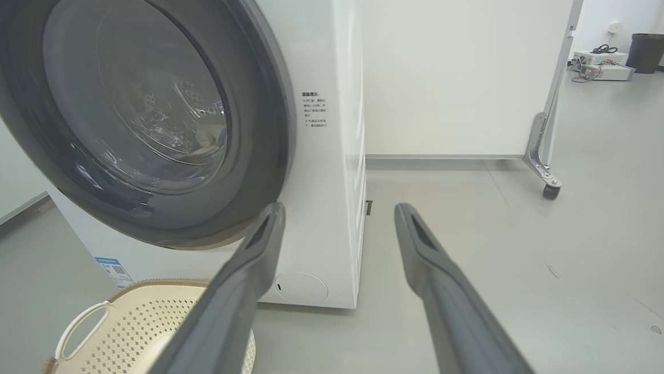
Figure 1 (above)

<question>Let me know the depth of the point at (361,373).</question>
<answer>47.5cm.</answer>
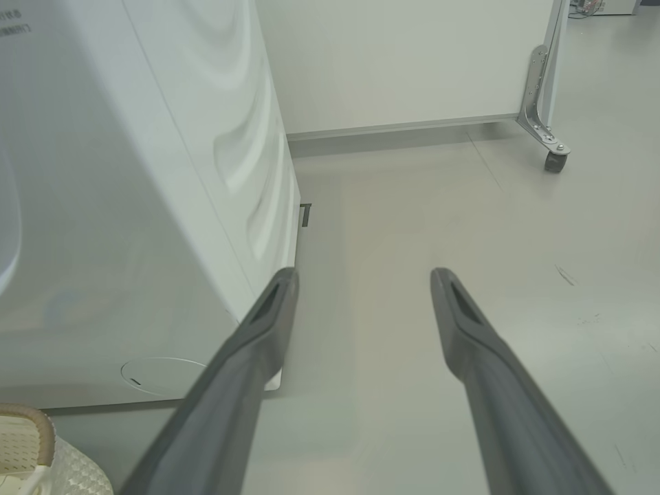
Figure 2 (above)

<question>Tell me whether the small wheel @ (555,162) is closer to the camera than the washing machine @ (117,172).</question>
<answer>No.</answer>
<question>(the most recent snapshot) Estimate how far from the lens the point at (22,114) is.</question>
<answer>19.2cm.</answer>
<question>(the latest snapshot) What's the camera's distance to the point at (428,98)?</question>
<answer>81.4cm.</answer>
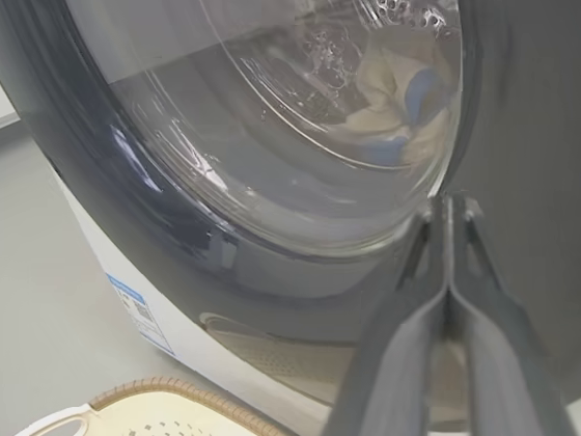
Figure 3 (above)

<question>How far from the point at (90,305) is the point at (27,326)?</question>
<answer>7.5cm.</answer>
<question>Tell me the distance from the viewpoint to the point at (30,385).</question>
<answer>67.3cm.</answer>
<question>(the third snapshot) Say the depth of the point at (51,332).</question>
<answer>73.9cm.</answer>
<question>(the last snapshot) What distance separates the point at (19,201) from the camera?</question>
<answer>102.4cm.</answer>
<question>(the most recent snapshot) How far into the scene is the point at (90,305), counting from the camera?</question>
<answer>76.7cm.</answer>
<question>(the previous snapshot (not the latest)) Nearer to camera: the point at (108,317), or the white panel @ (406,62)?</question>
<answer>The point at (108,317).</answer>
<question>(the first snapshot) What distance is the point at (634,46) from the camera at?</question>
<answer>243.0cm.</answer>
